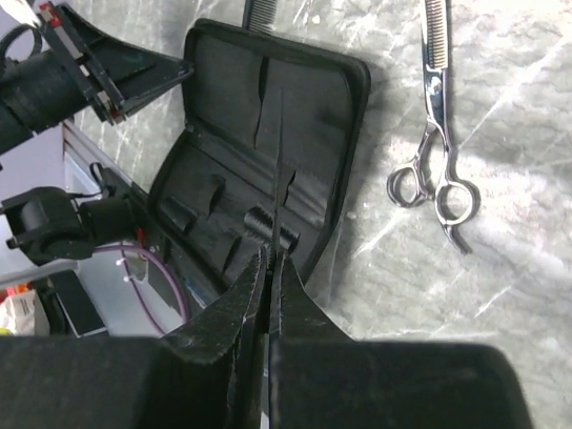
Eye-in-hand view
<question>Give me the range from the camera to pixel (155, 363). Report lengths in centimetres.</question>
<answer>~3.4 cm</answer>
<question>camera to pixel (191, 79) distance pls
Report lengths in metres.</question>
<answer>~0.403 m</answer>
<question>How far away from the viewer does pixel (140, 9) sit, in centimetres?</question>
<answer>~47.4 cm</answer>
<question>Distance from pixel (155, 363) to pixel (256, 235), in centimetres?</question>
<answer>~32.7 cm</answer>
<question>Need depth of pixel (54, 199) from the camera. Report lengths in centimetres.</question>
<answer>~49.3 cm</answer>
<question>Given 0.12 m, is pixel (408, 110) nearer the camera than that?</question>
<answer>no</answer>
